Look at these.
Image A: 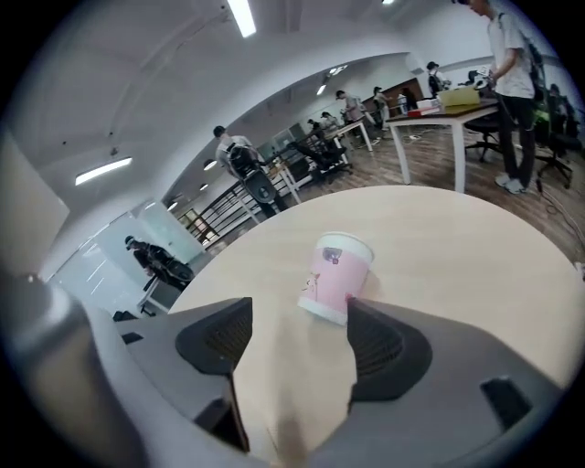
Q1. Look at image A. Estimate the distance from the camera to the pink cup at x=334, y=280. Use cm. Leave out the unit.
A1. 13

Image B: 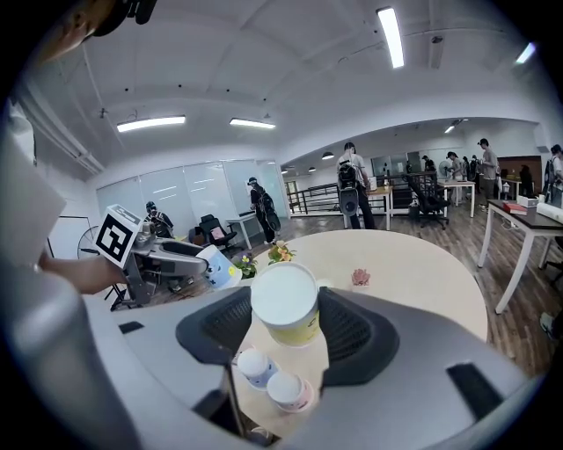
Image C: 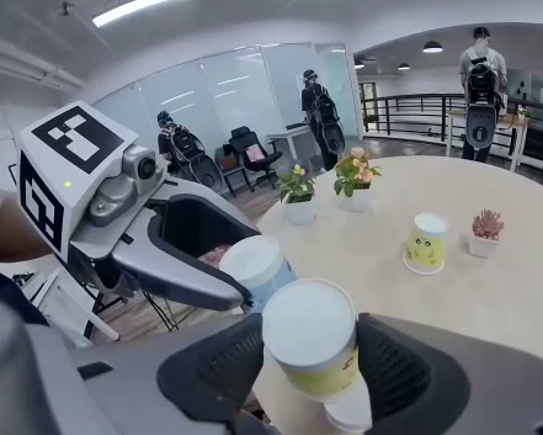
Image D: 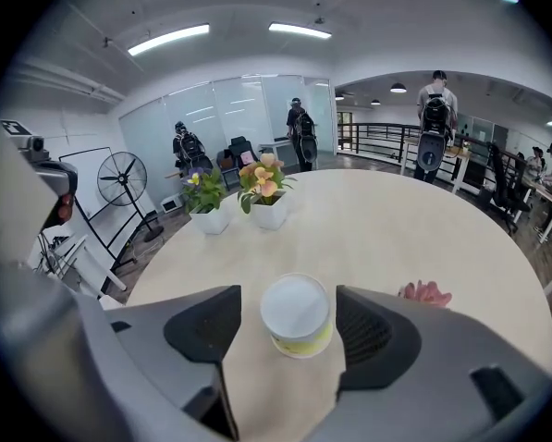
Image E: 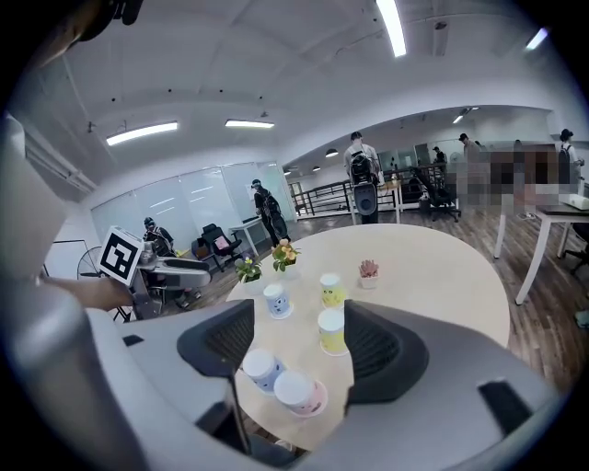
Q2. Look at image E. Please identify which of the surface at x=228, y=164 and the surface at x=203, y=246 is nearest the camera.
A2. surface at x=203, y=246

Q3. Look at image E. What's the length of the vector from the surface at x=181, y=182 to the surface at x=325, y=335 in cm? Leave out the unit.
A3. 380

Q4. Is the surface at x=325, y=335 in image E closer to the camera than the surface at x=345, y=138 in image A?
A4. Yes.

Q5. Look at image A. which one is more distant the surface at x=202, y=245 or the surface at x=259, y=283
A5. surface at x=202, y=245

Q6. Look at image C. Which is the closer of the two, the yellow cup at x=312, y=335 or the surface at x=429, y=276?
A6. yellow cup at x=312, y=335

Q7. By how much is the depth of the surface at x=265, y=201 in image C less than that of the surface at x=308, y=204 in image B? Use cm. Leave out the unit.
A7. 214

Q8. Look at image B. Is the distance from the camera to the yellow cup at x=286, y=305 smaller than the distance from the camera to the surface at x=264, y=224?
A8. Yes.

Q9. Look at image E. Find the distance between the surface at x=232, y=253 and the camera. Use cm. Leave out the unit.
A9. 291

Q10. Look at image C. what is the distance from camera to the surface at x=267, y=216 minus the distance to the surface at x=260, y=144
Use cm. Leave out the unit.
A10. -258

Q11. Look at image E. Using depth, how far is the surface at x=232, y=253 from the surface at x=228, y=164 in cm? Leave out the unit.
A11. 236

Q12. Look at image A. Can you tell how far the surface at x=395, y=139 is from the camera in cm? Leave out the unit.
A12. 105

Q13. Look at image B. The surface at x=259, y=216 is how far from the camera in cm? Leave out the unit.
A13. 282

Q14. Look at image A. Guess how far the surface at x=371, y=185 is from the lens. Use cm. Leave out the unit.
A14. 168

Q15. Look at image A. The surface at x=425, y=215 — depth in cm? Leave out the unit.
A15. 17

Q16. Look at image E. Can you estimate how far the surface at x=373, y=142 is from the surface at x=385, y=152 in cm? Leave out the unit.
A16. 47

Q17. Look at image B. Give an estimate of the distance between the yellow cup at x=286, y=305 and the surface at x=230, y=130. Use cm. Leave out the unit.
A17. 451

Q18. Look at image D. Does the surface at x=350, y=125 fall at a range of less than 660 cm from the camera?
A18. Yes.

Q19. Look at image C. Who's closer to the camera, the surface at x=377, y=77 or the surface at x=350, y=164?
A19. surface at x=350, y=164

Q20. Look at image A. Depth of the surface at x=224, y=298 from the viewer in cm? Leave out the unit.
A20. 28

